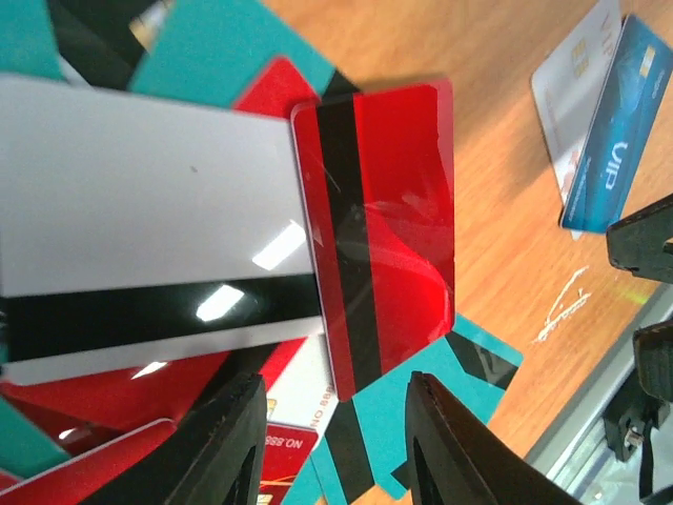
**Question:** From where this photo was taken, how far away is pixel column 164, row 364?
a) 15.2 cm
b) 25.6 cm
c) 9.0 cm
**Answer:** c

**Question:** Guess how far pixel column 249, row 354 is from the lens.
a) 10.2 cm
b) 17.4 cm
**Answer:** a

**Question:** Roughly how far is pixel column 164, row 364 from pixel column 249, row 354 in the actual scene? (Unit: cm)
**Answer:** 2.0 cm

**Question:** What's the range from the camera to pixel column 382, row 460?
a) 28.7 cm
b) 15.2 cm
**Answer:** b

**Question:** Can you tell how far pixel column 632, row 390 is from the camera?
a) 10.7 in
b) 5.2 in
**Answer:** a

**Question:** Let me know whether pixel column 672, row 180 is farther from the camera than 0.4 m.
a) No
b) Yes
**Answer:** a

